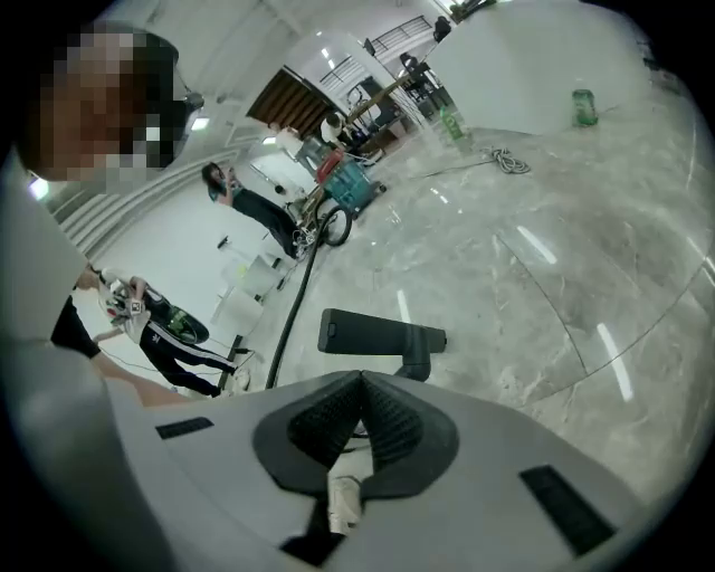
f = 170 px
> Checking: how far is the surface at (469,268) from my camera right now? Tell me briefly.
Looking through the camera, the surface at (469,268) is about 36.2 centimeters away.
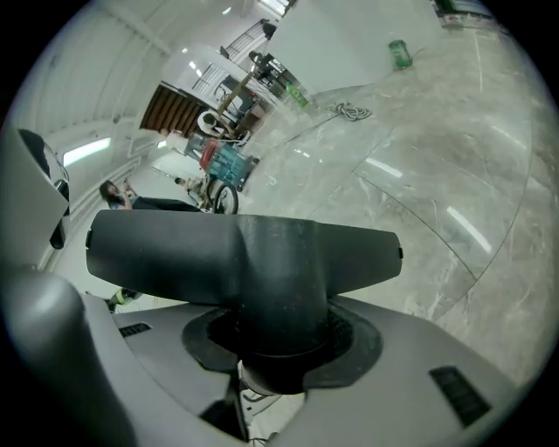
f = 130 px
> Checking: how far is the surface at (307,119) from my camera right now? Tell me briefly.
Looking through the camera, the surface at (307,119) is about 71.2 centimeters away.
